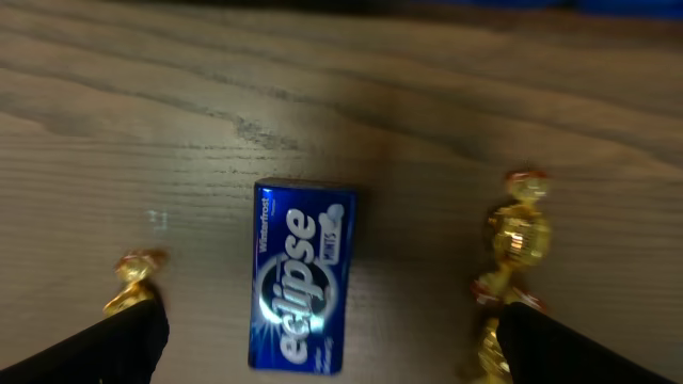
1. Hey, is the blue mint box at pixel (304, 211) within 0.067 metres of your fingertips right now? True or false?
true
